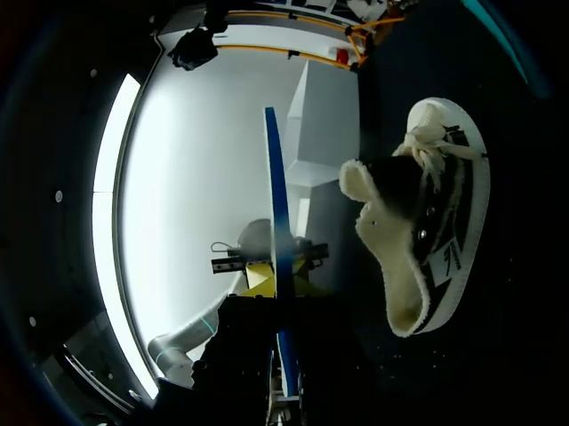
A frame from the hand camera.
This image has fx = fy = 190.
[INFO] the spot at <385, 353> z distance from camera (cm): 19.0
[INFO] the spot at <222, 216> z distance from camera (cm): 156.2
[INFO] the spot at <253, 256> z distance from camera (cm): 20.5
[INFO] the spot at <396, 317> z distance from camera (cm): 15.8
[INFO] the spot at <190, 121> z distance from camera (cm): 145.6
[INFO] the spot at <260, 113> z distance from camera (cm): 153.8
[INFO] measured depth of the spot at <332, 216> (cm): 51.4
